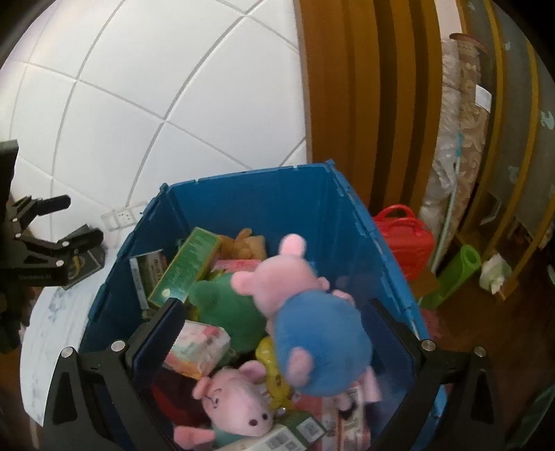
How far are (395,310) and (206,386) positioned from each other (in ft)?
0.749

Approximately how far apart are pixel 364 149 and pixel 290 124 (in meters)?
0.250

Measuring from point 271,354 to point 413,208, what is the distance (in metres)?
0.809

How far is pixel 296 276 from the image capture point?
0.226 metres

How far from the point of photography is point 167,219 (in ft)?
1.464

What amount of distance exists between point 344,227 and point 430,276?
0.729 m

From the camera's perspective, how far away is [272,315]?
9.04 inches

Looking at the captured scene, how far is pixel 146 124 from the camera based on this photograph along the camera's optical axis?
1.733 feet

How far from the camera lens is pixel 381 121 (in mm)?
511

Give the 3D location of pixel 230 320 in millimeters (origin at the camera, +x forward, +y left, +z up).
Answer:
(265, 57, -110)

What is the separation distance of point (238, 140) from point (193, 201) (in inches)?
10.84

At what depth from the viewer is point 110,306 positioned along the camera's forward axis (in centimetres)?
23.2

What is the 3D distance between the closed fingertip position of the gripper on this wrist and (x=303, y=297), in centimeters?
7.8

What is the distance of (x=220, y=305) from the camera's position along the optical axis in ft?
0.869

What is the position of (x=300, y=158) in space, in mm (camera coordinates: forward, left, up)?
(712, -94, 275)

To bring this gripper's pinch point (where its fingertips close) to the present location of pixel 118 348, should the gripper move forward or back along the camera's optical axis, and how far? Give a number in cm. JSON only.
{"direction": "back", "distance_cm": 6.9}

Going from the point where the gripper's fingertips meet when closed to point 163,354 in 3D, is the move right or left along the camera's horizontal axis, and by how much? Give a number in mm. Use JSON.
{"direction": "left", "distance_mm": 52}

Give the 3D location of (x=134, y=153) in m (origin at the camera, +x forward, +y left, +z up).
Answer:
(0.577, 0.475, 0.286)

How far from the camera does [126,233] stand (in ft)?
2.506

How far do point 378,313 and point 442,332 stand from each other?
1436 mm

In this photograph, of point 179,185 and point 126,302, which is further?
point 179,185

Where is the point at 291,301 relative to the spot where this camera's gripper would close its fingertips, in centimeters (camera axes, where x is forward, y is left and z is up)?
(7.1, -1.7, -2.6)

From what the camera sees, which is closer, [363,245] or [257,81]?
[363,245]

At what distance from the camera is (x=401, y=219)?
62.3cm

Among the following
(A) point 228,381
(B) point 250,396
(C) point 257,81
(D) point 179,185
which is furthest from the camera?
(C) point 257,81

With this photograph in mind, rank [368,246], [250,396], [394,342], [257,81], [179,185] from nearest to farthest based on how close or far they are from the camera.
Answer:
[394,342]
[250,396]
[368,246]
[179,185]
[257,81]

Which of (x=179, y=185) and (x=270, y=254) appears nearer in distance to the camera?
(x=179, y=185)
